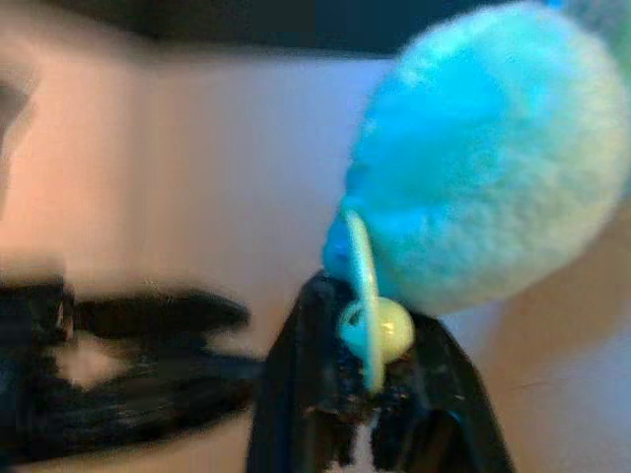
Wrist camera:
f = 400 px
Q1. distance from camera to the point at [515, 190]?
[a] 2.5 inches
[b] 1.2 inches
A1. [a]

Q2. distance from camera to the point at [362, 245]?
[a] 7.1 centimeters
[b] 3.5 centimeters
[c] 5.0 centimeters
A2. [a]

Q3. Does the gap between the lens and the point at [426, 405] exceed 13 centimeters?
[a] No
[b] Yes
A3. [a]

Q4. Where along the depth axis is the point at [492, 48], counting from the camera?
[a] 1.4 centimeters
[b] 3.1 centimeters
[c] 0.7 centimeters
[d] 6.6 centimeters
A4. [d]

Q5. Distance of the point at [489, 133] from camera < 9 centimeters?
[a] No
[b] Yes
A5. [b]

